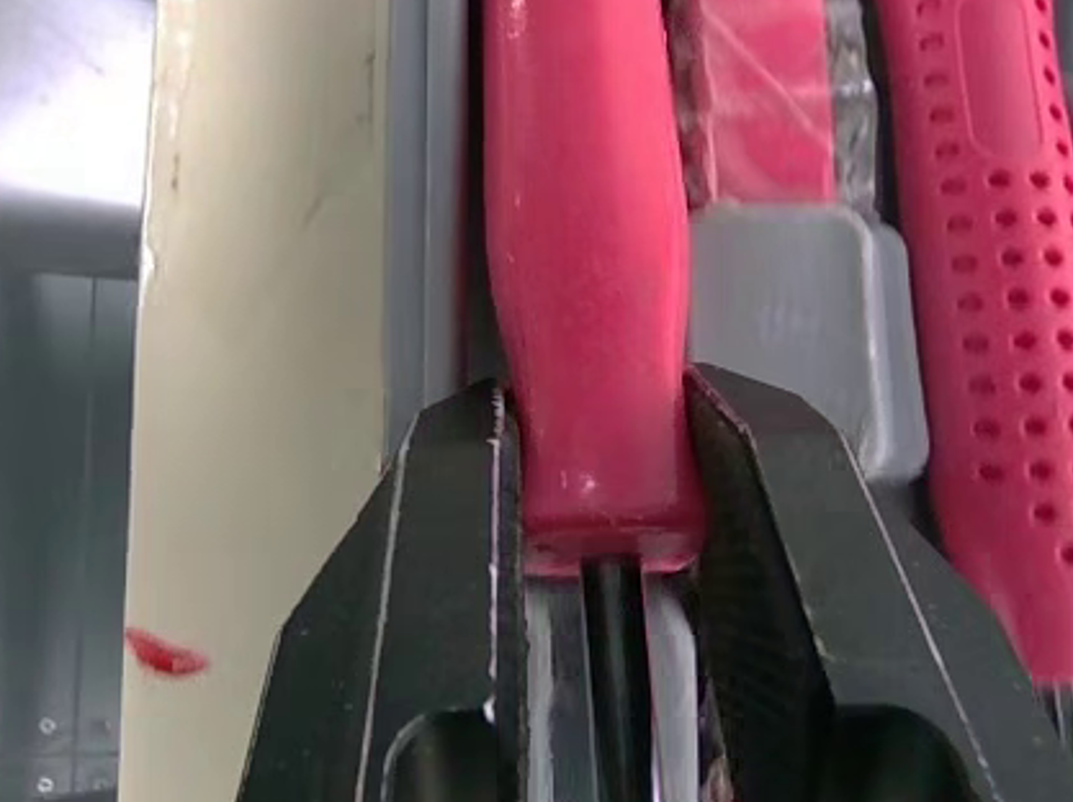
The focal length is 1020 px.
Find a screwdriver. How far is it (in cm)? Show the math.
Pixel: (585, 194)
Endpoints: (518, 402), (680, 393)
Span in pixels = sqrt((680 - 518)^2 + (402 - 393)^2) = 162 px
True span ≈ 1.5 cm
Depth = focal length * true span / span in pixels = 1020 * 1.5 / 162 = 9.4 cm
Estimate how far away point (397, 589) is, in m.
0.07
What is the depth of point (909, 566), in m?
0.07
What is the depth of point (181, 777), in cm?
11.8
